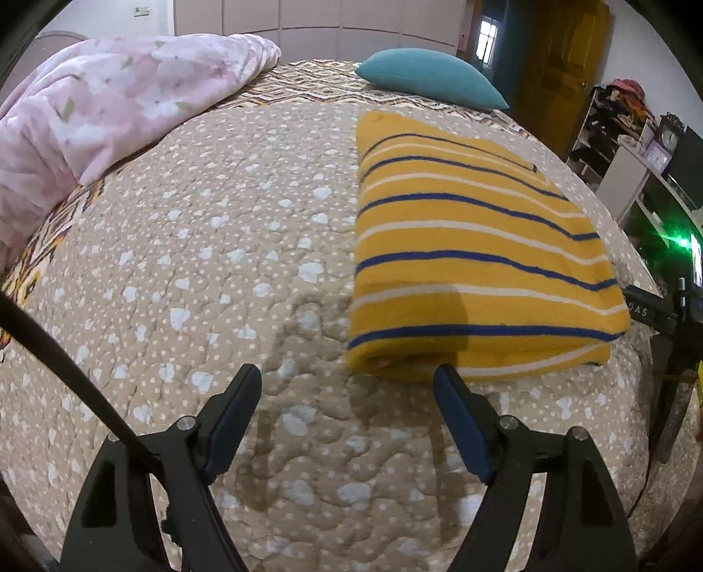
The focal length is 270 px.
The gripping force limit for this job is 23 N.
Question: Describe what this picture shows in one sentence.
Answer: A robot gripper's black jaws reach over a bed where a striped knit item lies on a patterned quilted cover, with a blanket and a pillow farther back.

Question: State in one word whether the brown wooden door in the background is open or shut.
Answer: Open

Question: Can you estimate how far the folded striped garment at (475,260) is from the surface at (360,238)? Use a full sentence.
Answer: The folded striped garment at (475,260) lies at a distance from the surface at (360,238) of about 0.067 m.

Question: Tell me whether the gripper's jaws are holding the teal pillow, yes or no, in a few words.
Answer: No, they aren't holding it.

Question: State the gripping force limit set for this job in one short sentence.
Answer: The gripping force limit is 23 N.

